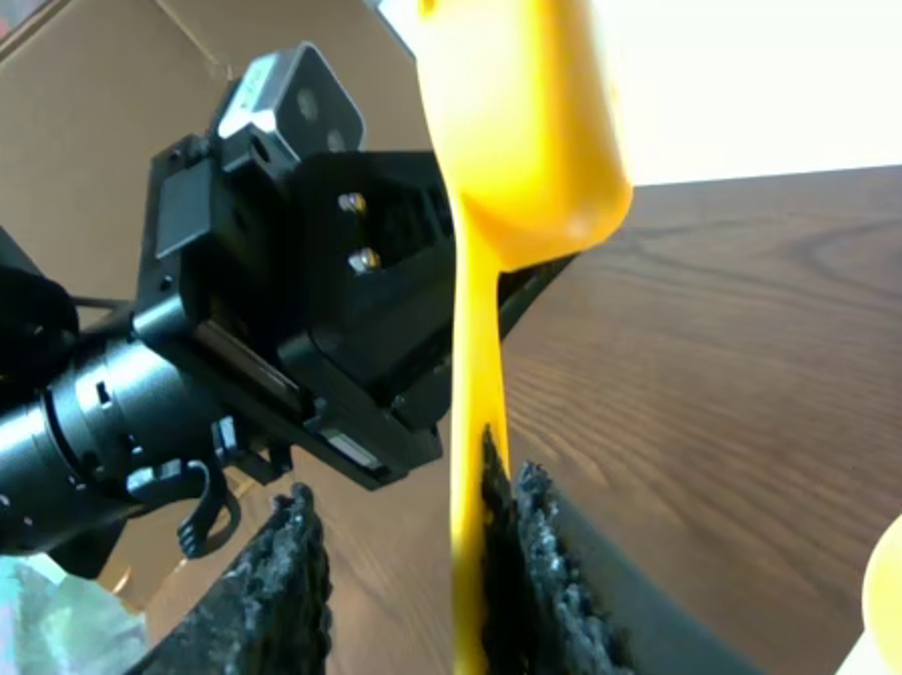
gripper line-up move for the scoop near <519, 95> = 20mm to the right, then 59mm up.
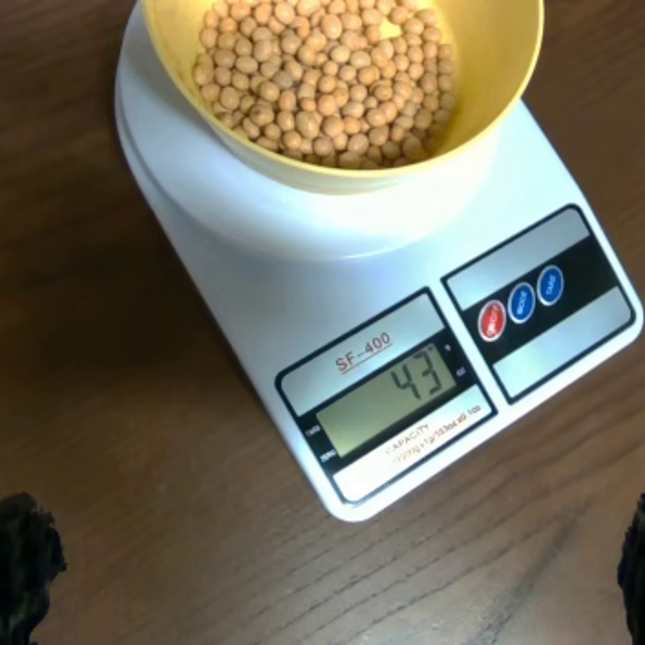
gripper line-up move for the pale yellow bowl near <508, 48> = 53mm to the right, then 70mm up.
